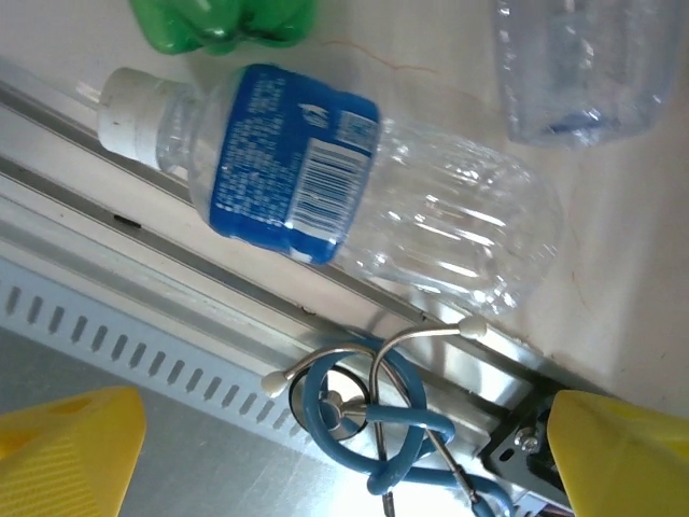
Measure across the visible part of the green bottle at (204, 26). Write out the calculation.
Actual size ≈ 5.5 cm
Endpoints: (140, 26), (311, 26)
Size in pixels = 311 - 140 = 171 px
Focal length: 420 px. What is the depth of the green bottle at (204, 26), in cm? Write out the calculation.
Distance = focal length * actual size / size in pixels = 420 * 5.5 / 171 = 13.5 cm
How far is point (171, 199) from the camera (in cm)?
19.5
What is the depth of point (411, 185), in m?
0.139
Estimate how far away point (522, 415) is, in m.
0.248
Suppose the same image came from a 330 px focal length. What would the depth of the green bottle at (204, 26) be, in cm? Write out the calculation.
Distance = focal length * actual size / size in pixels = 330 * 5.5 / 171 = 10.6 cm
